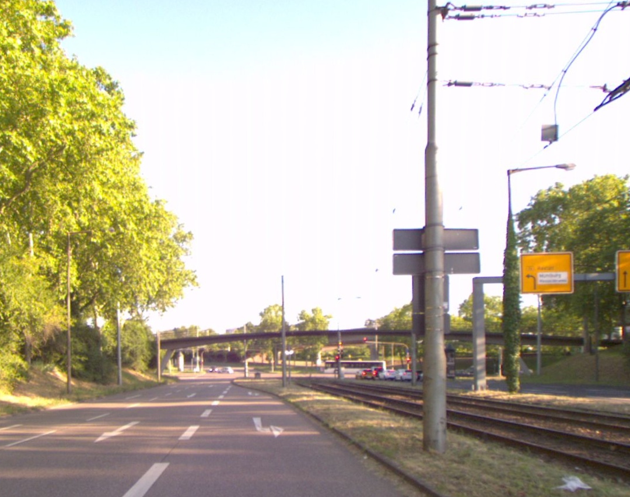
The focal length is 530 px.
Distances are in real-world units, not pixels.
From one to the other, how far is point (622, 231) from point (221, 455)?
41804 mm

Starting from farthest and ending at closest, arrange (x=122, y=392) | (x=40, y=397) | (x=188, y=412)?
(x=122, y=392) → (x=40, y=397) → (x=188, y=412)

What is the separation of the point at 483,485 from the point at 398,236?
3945mm

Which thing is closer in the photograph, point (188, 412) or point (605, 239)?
point (188, 412)

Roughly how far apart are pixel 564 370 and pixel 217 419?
49227 millimetres

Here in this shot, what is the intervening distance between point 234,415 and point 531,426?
9212 mm

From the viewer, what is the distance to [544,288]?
2818 centimetres

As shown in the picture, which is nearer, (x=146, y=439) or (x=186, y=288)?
(x=146, y=439)

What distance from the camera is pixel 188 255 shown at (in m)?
71.2

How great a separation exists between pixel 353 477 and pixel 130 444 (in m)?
5.94

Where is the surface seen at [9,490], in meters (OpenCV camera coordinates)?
(-4.41, 3.39, 6.56)

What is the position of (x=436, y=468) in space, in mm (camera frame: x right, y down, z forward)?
(1710, 3138, 7456)

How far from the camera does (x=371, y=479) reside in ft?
23.8

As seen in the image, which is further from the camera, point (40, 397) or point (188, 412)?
point (40, 397)

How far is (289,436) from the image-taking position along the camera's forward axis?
11917 mm

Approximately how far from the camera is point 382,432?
36.9ft

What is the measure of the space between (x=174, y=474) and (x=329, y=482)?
2.54m

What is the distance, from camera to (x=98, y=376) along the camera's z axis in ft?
133

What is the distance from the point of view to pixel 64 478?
24.3 ft

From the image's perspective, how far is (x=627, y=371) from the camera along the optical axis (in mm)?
46874

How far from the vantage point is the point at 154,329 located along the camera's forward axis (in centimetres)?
6702

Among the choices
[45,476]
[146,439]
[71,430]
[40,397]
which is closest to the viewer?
[45,476]

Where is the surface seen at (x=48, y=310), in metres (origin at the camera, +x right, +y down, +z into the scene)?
(-13.54, 2.93, 25.18)
